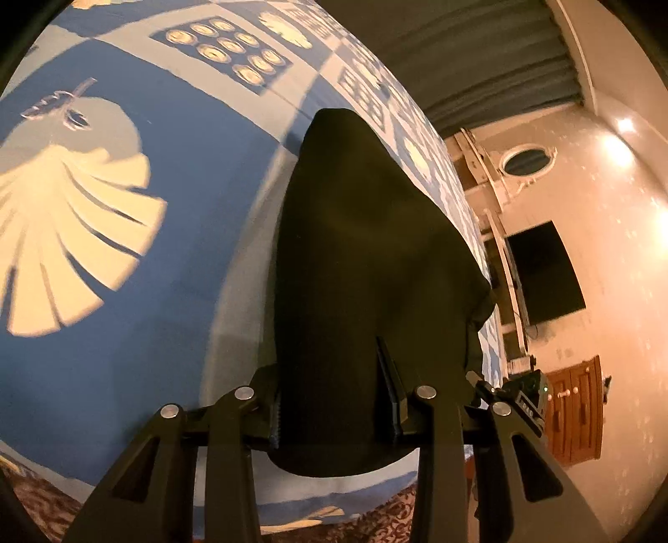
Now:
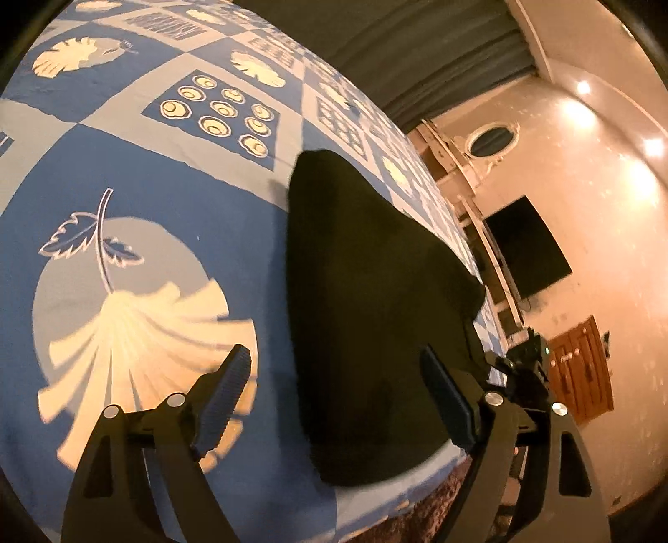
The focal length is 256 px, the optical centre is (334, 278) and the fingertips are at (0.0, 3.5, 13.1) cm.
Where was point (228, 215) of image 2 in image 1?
[191, 117]
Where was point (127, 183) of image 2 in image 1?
[109, 77]
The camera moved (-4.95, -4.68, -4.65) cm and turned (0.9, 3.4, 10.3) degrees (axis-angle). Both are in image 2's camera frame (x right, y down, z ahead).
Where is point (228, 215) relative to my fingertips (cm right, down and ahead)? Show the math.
In image 1: (191, 117)
Lens distortion: too large to triangulate
Estimated depth ≈ 17.1 cm
Right of the camera ≈ -7.7 cm
Down from the camera ≈ -4.6 cm
Offset = (right, down, depth) - fingertips = (-7.7, -4.6, 17.1) - (0.0, 3.5, 13.1) = (-7.7, -8.1, 4.0) cm
Between the fingers? no
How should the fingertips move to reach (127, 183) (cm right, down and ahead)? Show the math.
In image 1: (109, 77)
Lens distortion: too large to triangulate
Estimated depth ≈ 11.5 cm
Right of the camera ≈ -13.3 cm
Down from the camera ≈ -6.1 cm
Offset = (right, down, depth) - fingertips = (-13.3, -6.1, 11.5) - (0.0, 3.5, 13.1) = (-13.3, -9.6, -1.6) cm
Between the fingers? no
